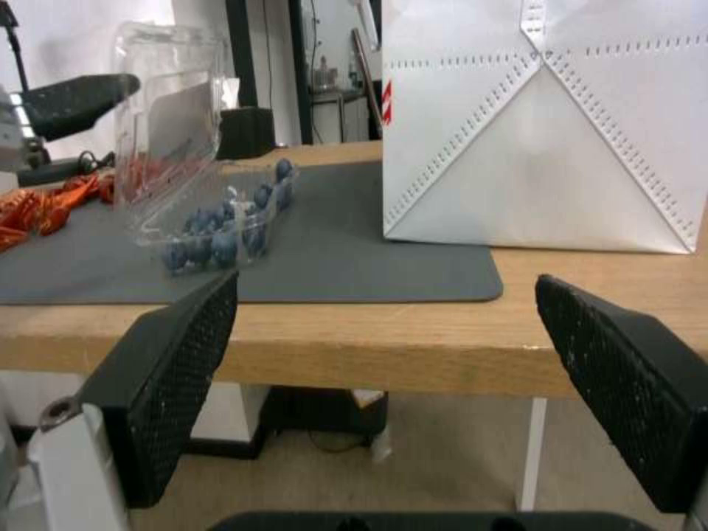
Which is the far one, the point at (x=461, y=310) or the point at (x=426, y=188)?
The point at (x=426, y=188)
In this image, is the lid near (x=171, y=110) over 20 cm away from the camera?
Yes
For the point at (x=353, y=304) and the point at (x=369, y=447), which is farther from the camera?
The point at (x=369, y=447)
